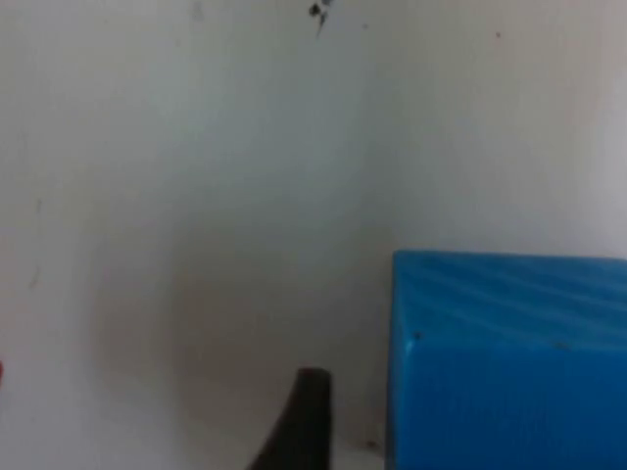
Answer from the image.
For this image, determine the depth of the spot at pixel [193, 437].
Approximately 14.3 centimeters.
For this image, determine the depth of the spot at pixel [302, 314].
Approximately 13.4 centimeters.
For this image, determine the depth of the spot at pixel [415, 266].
Approximately 11.9 centimeters.
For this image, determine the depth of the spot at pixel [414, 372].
Approximately 8.2 centimeters.
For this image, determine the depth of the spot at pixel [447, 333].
Approximately 8.4 centimeters.
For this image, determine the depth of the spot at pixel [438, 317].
Approximately 9.0 centimeters.
